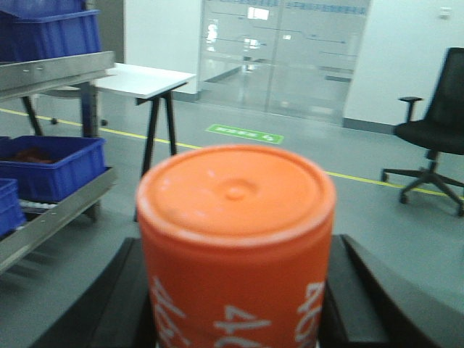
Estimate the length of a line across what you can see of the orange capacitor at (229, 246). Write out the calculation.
Physical span: about 4.0 cm
Edges: (142, 246), (329, 246)
Apparent span = 329 - 142 = 187 px
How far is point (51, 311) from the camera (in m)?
1.367
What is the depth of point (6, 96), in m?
1.061
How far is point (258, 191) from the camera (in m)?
0.081
